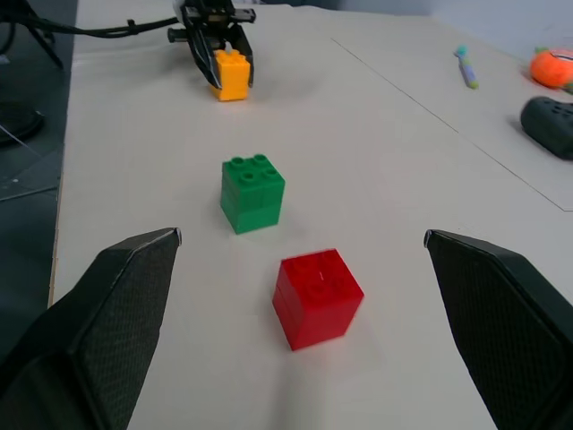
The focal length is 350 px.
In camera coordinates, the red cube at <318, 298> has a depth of 0.163 metres.
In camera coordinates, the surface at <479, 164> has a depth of 0.359 metres.
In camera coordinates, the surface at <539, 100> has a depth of 0.428 metres.
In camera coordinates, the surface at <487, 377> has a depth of 0.072 metres.
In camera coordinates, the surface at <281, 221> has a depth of 0.252 metres.
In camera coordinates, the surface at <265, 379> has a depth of 0.168 metres.
